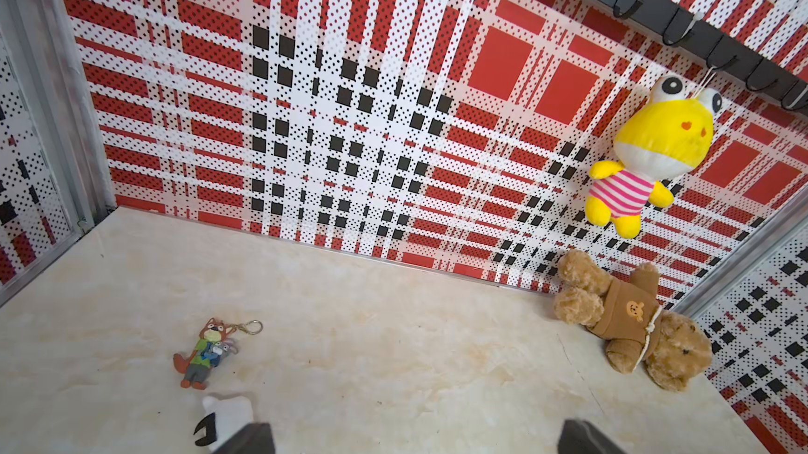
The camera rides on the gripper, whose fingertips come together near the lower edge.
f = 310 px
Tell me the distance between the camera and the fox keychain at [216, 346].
0.351 m
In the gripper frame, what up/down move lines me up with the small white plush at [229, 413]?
Down 0.170 m
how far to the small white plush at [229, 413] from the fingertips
0.283 m
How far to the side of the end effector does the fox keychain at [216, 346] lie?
Left 0.221 m
